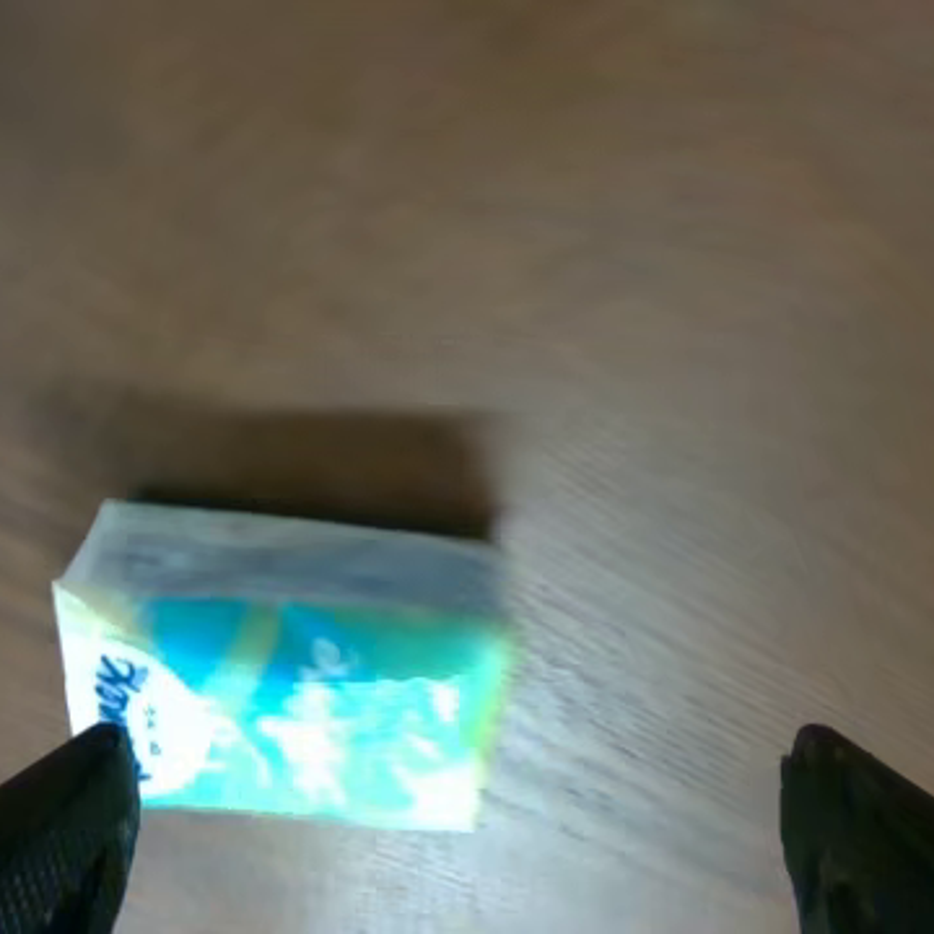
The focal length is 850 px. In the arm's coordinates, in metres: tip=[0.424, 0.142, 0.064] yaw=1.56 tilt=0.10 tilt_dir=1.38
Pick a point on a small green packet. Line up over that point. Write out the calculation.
Small green packet: pixel (289, 668)
Where the gripper would land: (417, 493)
Offset right in the image ≈ -0.022 m
Offset up in the image ≈ -0.013 m
Image right, in the arm's axes = (cos(yaw), sin(yaw)) = (cos(1.56), sin(1.56)) = (0.011, 1.000)
Image up, in the arm's axes = (-sin(yaw), cos(yaw)) = (-1.000, 0.011)
Move = offset right × image right + offset up × image up = -0.022 × (0.011, 1.000) + (-0.013) × (-1.000, 0.011) = (0.013, -0.022) m
Goal = tip + move = (0.424, 0.142) + (0.013, -0.022) = (0.437, 0.120) m
Distance to move = √(0.013² + (-0.022)²) = 0.026 m
Lined up before moving (within 0.02 m)? 0.026 ≥ 0.02, so no
